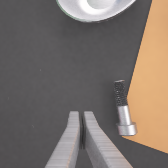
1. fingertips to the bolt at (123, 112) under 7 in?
Yes
